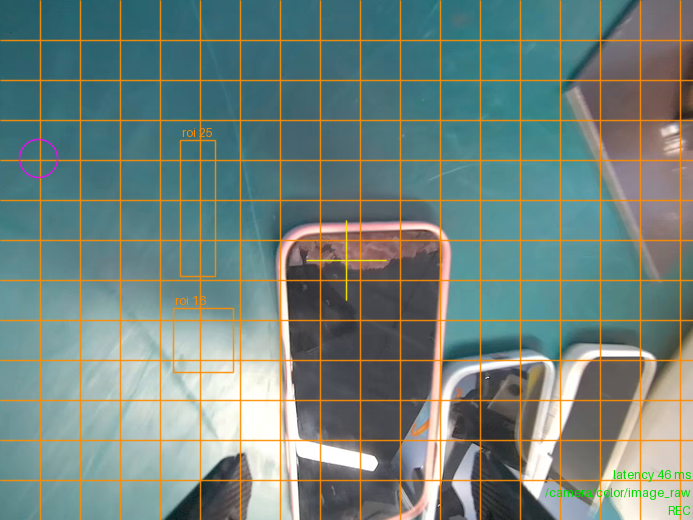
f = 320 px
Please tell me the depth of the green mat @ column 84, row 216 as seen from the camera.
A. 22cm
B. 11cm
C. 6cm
B
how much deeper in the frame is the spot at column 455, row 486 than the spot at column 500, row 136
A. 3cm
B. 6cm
A
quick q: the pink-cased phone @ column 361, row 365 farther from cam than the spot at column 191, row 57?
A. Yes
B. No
A
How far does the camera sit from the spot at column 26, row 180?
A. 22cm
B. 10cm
B
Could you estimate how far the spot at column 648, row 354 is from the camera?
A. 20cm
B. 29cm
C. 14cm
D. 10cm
A
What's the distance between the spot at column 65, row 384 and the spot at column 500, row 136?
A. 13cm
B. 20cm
B
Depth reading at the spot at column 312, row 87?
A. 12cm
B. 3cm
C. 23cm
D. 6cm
A
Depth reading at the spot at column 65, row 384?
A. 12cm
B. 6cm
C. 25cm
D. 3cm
A
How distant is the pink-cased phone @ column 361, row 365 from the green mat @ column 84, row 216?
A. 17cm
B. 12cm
B
